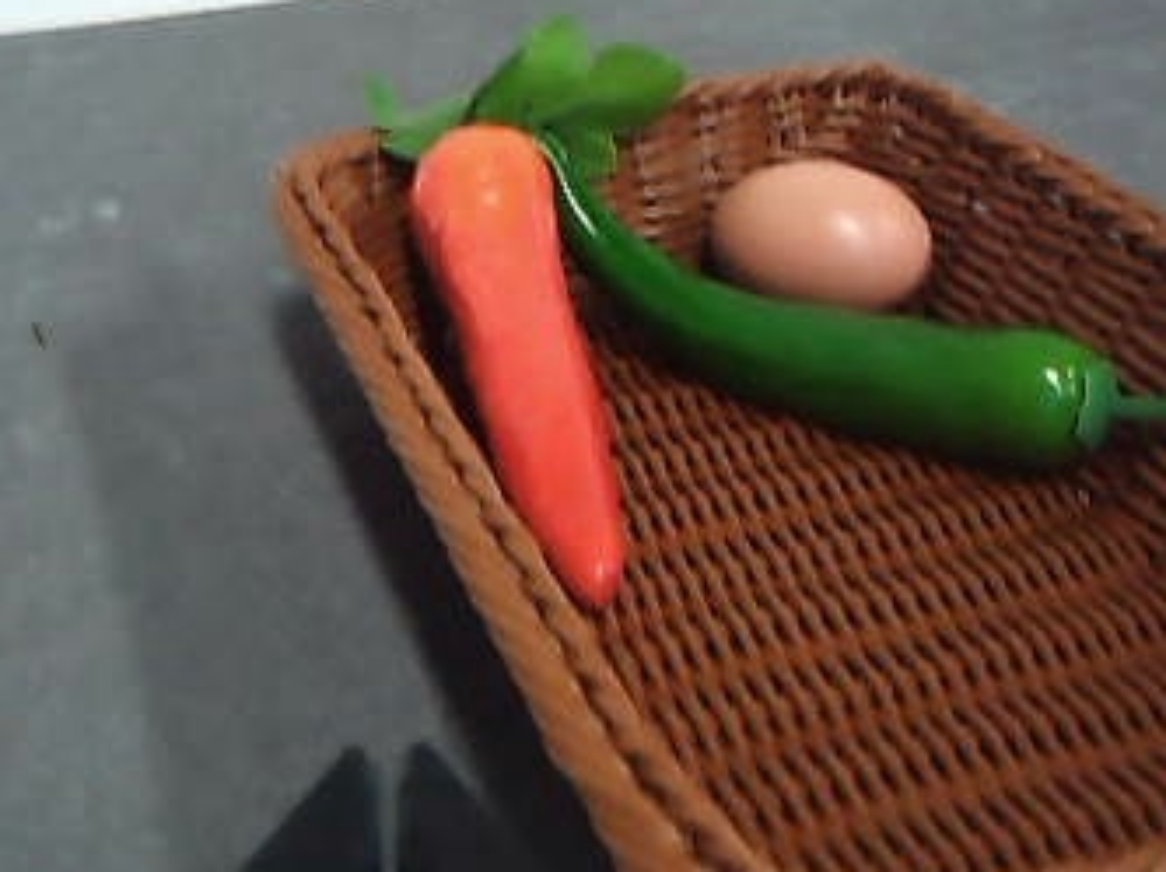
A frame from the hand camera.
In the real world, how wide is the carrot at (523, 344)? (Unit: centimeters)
3.0
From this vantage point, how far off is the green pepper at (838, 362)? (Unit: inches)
15.0
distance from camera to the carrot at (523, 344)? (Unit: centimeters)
36.8
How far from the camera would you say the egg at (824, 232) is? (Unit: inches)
16.6
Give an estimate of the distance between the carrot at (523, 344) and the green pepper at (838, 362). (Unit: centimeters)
7.8
